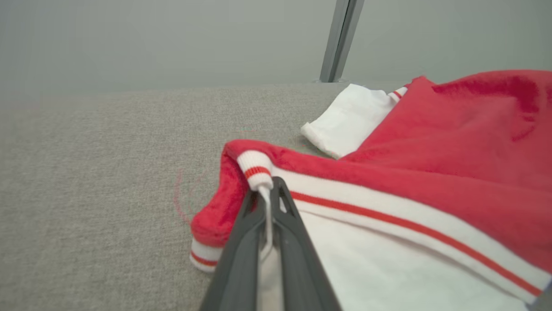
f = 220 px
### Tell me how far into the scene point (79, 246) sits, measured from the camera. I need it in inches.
4.2 inches

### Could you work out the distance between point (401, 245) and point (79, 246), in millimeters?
154 millimeters

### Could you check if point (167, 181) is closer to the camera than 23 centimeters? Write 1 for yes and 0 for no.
1

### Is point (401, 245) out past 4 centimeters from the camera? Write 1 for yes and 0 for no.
1

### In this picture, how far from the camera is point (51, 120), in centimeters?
19.3 centimeters

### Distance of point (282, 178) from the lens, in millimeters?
109 millimeters

